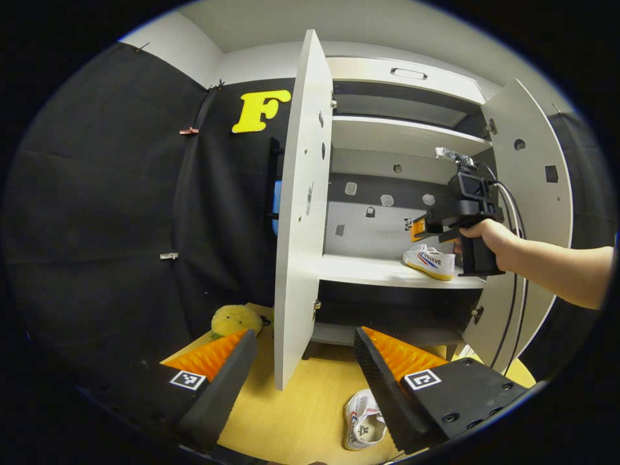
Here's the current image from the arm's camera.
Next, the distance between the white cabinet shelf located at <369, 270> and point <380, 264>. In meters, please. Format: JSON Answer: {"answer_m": 0.097}
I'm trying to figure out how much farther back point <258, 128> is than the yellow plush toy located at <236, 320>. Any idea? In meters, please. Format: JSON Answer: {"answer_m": 0.268}
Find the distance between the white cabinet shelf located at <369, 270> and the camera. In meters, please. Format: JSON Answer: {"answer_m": 0.531}
